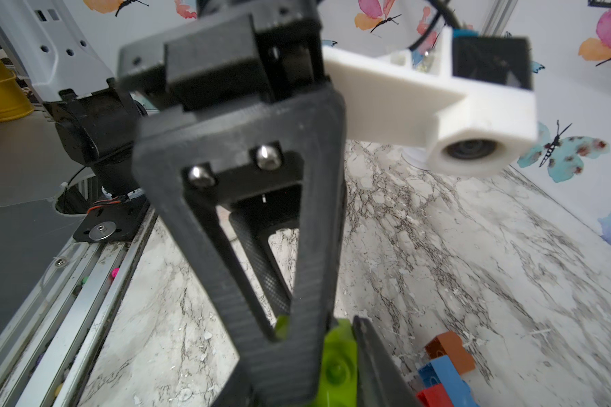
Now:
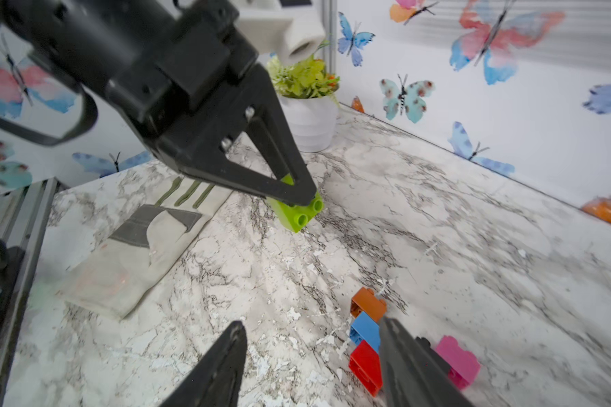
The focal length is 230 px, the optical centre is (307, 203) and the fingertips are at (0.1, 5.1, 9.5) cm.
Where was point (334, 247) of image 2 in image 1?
[422, 275]
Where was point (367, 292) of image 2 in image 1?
[456, 339]
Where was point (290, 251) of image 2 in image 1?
[376, 256]
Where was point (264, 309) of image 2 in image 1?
[339, 297]
